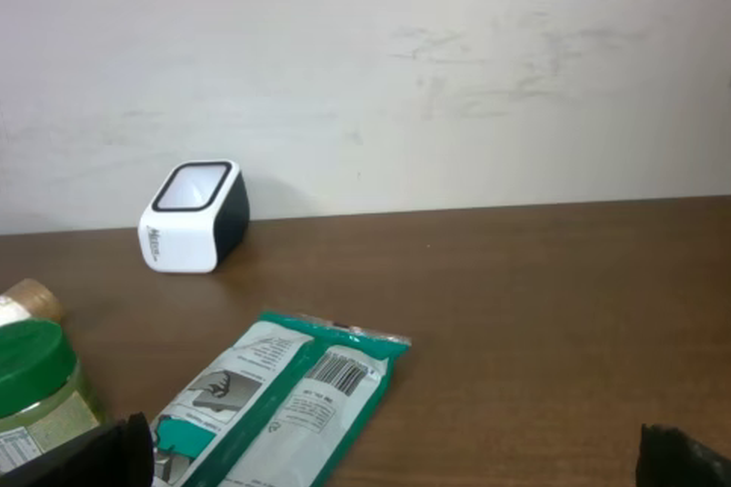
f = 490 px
(1) If the green jar and the green packet at (258, 428) traded places in a tray, with the green jar moving to where the green packet at (258, 428) is, which way in the image would the green jar move, right or left?
Solution: right
(2) If the camera pans steadily, which direction, left or right, keeps the green jar in view the longest?
Solution: left
